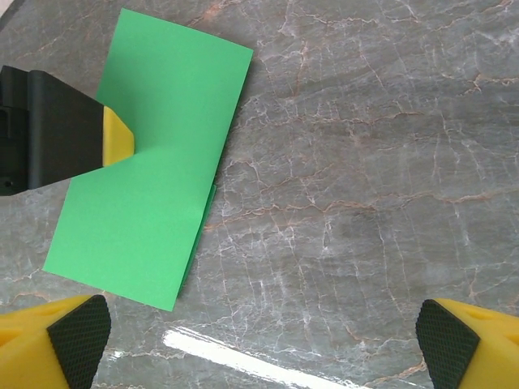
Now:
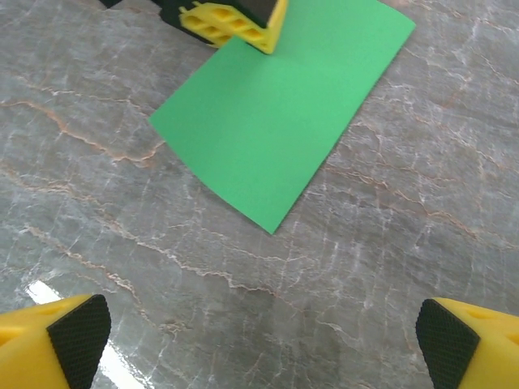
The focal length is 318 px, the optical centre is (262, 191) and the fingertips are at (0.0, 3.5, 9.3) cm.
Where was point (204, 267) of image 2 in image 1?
[181, 351]
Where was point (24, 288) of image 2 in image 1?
out of view
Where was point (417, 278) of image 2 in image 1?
[338, 276]
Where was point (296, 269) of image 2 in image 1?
[241, 319]
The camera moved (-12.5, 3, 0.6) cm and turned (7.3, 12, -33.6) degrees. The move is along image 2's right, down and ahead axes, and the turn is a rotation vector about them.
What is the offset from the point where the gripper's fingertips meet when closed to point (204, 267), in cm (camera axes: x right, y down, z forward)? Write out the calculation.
Same point in image 1: (181, 351)
Lens distortion: small
Corrected for the turn = (181, 351) rotated by (-7.3, -12, 33.6) degrees = (-6, 317)
Disparity in x = -6 - 204 = -210 px
Pixels from centre = -6 - 262 = -268 px
Depth = (focal length · move right - pixels from centre · move ahead) / disparity = (318 · (-12.5) - (-268) · 0.6) / (-210) = (-3975 - (-160.8)) / (-210) = -3814.2 / (-210) = 18.2 cm
Right of the camera = (x - centre x) · depth / focal length = (204 - 262) · 18.2 / 318 = -3.3 cm
Down from the camera = (y - centre y) · depth / focal length = (267 - 191) · 18.2 / 318 = 4.3 cm
From the fingertips = (right, down, depth) - fingertips = (-3.3, 4.3, 18.2) - (0.0, 3.5, 9.3) = (-3.3, 0.8, 8.9) cm
Would closing now pinch that exact spot? no
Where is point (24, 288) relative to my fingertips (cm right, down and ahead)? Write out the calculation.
Same point in image 1: out of view, so can't triangulate
Depth ≈ 17.2 cm
Right of the camera = (x - centre x) · depth / focal length = (24 - 262) · 17.2 / 318 = -12.9 cm
Down from the camera = (y - centre y) · depth / focal length = (288 - 191) · 17.2 / 318 = 5.2 cm
From the fingertips = (right, down, depth) - fingertips = (-12.9, 5.2, 17.2) - (0.0, 3.5, 9.3) = (-12.9, 1.7, 7.9) cm
Would closing now pinch that exact spot? no
